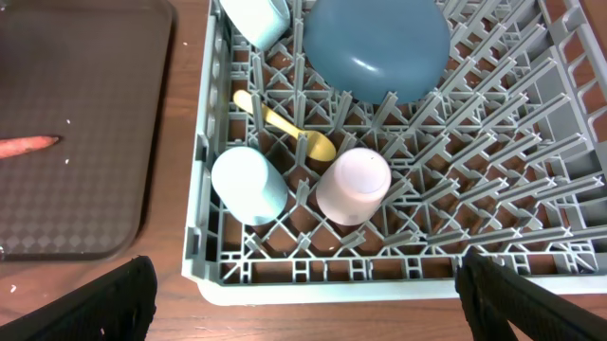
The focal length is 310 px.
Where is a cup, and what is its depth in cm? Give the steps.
Pixel: (353, 186)
Edge pixels: (331, 167), (377, 206)
Apparent size = √((377 - 331)² + (206 - 167)²) = 60 px
Actual size ≈ 5.9 cm
Depth = focal length × actual size / apparent size = 310 × 5.9 / 60 = 30.5 cm
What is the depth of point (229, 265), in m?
0.355
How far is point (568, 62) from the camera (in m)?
0.430
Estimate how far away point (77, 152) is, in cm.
40.5
